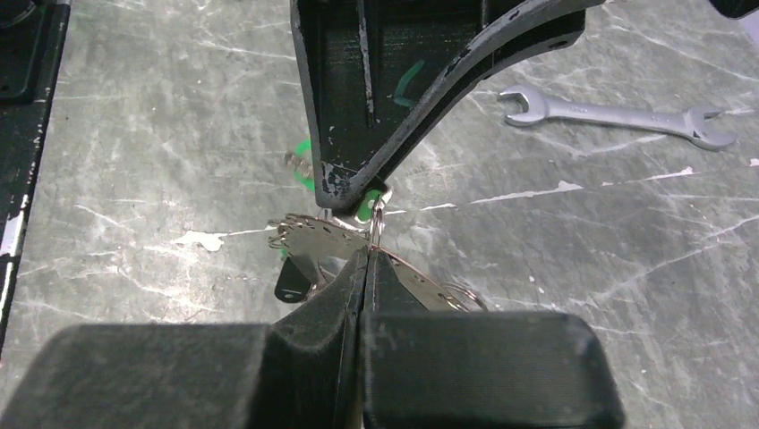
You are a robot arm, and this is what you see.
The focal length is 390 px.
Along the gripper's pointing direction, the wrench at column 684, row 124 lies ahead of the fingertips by two hundred fifteen millimetres.
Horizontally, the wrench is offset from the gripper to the right.
